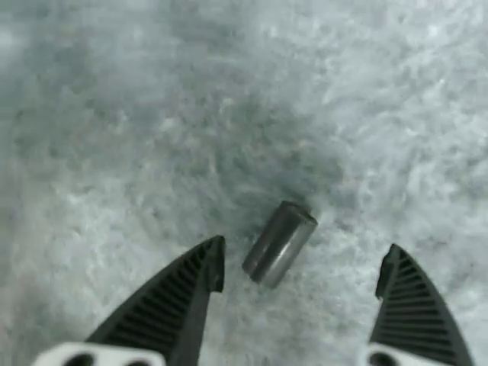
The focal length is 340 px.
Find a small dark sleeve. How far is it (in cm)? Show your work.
Pixel: (279, 242)
Edge pixels: (254, 282), (302, 208)
Apparent size = √((302 - 254)² + (282 - 208)²) = 88 px
Actual size ≈ 3.7 cm
Depth = focal length · actual size / apparent size = 340 · 3.7 / 88 = 14.3 cm
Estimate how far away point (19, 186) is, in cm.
19.2
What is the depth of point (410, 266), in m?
0.106
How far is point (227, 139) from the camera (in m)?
0.164
